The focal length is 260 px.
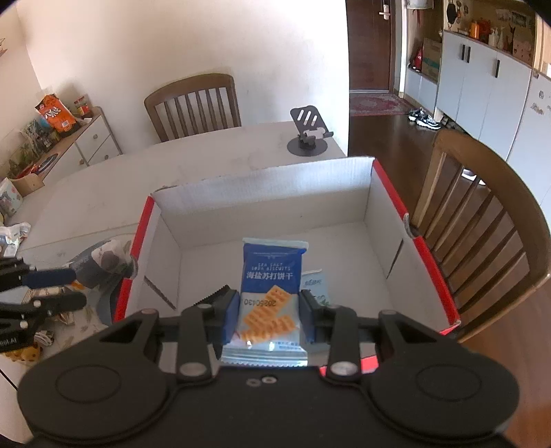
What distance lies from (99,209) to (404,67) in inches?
122.11

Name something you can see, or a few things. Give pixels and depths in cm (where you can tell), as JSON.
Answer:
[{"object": "black phone stand", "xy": [310, 138], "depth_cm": 43.9}, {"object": "blue biscuit packet", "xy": [272, 276], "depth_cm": 15.4}, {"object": "small pale-blue carton", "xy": [315, 286]}]

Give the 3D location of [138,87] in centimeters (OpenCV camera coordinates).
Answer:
(-66.6, -74.5, 100.7)

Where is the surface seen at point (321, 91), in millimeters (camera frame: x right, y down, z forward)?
(260, -728, 1130)

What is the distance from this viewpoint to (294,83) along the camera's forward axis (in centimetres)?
109.7

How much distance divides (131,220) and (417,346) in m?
0.490

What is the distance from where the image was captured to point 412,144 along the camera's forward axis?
70.12 inches

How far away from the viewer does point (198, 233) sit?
0.347 m

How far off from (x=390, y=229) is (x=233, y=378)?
0.251 metres

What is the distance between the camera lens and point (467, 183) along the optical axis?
4.547 feet

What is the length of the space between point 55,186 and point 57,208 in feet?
0.607

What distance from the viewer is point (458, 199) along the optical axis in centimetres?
128.6

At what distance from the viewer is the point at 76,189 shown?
570 millimetres

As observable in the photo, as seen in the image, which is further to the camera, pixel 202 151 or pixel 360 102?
pixel 360 102

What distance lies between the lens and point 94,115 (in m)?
1.018

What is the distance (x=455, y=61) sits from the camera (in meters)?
1.330

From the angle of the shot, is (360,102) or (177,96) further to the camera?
(360,102)

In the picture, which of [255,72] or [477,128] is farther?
[477,128]
